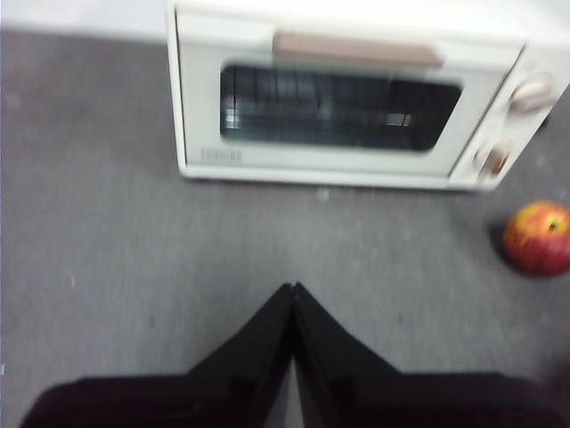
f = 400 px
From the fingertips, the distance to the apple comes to thirty-six centimetres.
